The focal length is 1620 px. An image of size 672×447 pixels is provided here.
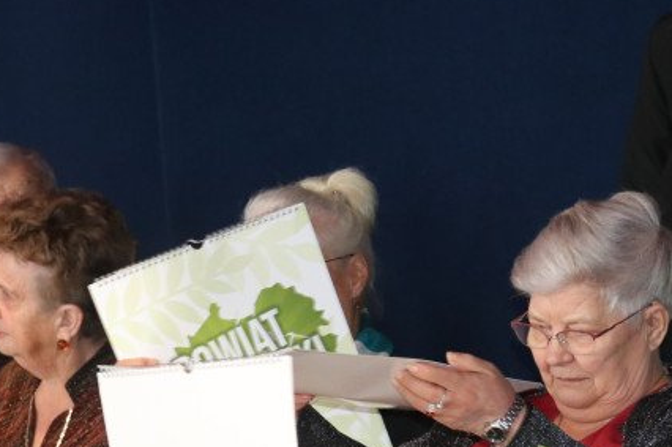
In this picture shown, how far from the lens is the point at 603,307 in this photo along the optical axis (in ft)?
8.18

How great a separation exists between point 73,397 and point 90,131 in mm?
2326

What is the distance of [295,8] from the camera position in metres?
4.53

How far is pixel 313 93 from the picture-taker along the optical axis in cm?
450

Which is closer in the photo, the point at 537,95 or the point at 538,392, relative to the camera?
the point at 538,392

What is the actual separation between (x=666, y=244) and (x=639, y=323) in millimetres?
152

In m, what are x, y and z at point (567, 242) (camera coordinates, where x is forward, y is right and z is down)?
(2.54, 0.37, 0.03)

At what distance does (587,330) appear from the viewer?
97.9 inches

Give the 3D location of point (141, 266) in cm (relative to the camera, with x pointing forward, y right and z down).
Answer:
(259, -31, 7)

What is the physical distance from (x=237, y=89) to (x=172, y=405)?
8.21 feet

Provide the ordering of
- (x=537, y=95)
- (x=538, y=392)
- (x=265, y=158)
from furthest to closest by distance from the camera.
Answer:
(x=265, y=158), (x=537, y=95), (x=538, y=392)

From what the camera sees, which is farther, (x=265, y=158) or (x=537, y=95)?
(x=265, y=158)

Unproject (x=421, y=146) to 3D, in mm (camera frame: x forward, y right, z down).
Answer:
(4207, 224, -201)

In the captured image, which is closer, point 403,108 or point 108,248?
point 108,248

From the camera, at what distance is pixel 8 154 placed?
412cm

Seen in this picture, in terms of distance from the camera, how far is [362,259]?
334 centimetres

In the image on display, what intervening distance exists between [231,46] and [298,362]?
2.44 m

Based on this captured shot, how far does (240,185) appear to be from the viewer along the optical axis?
15.6ft

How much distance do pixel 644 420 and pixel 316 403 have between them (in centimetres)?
65

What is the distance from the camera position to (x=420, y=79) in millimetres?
4189

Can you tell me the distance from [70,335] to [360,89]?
1433 mm

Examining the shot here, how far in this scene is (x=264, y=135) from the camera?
183 inches

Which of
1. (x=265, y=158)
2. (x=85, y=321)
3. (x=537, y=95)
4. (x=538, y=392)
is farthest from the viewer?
(x=265, y=158)
